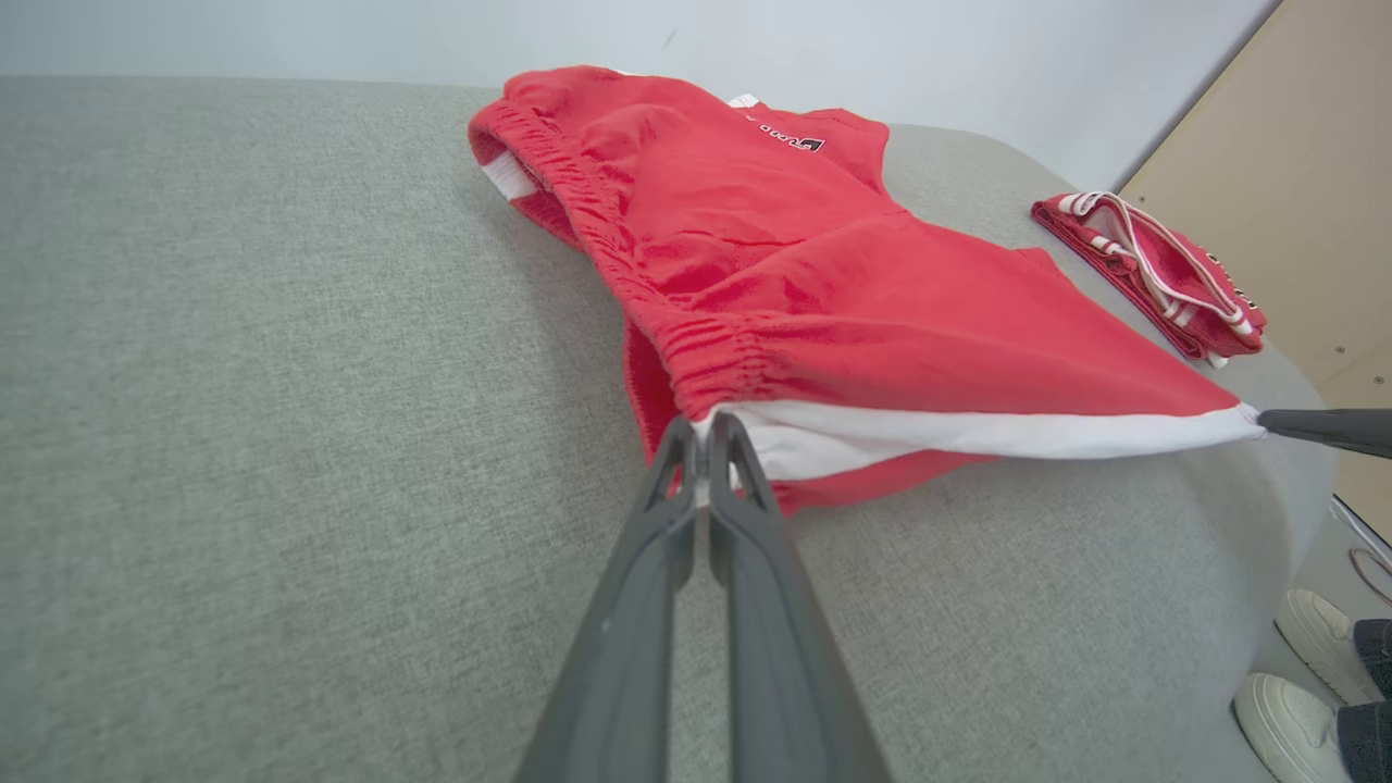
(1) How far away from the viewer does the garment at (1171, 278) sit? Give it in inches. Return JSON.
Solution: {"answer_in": 13.9}
